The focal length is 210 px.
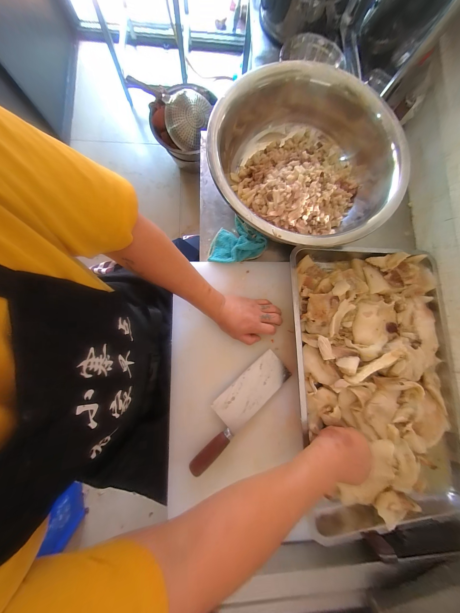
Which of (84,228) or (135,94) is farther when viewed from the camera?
(135,94)

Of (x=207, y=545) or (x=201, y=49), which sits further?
(x=201, y=49)

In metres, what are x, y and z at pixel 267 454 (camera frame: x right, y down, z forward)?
(0.080, 0.318, 0.441)

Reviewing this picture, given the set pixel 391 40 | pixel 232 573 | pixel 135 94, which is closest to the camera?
pixel 232 573

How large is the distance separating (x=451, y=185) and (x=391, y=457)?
0.623 meters

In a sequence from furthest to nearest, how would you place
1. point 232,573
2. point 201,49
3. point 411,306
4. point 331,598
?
point 201,49, point 411,306, point 331,598, point 232,573

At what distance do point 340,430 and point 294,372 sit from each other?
0.442 ft

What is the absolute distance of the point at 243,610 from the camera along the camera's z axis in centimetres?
35.5

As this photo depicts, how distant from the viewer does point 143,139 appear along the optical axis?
141.4 cm

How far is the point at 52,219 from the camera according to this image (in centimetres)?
19.8

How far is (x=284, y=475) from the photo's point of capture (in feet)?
1.054

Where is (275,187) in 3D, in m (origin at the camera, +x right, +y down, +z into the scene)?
(0.106, -0.278, 0.480)

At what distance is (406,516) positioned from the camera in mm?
429

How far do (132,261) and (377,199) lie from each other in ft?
1.680

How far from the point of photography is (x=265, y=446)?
449 millimetres

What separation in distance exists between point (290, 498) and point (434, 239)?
0.679 meters

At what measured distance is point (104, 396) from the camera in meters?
0.260

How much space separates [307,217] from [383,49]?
97.4 centimetres

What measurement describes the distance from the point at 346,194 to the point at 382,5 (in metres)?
0.818

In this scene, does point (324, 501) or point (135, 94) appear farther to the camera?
point (135, 94)

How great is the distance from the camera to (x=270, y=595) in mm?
362

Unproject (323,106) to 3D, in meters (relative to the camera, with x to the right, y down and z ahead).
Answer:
(0.232, -0.498, 0.511)

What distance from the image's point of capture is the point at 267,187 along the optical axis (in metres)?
0.486
